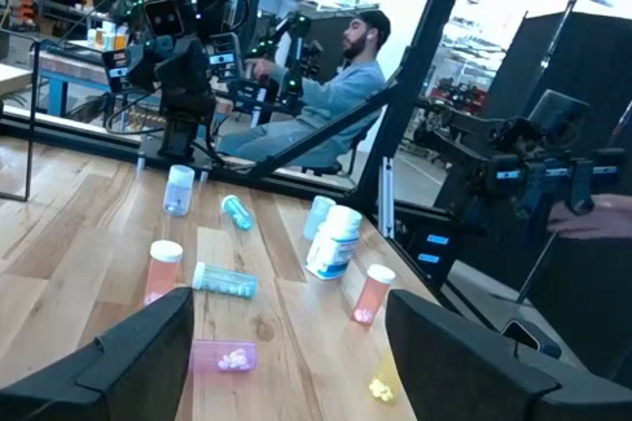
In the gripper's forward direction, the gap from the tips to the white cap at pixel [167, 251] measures twenty-three centimetres.
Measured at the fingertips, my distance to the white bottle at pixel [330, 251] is forty centimetres.
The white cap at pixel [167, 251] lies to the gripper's left.
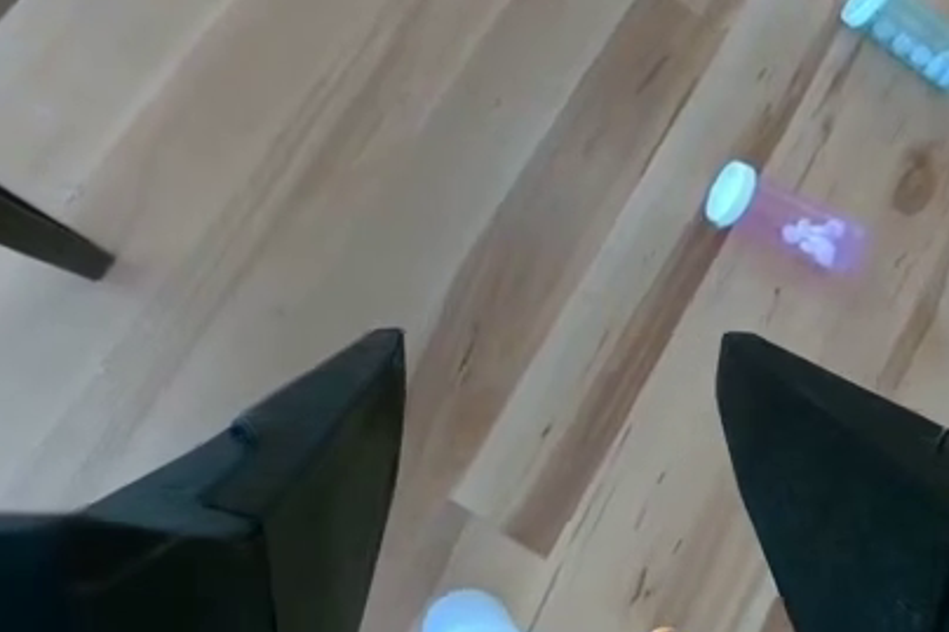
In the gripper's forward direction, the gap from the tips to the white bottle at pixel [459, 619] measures eleven centimetres.
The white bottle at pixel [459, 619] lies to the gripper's left.
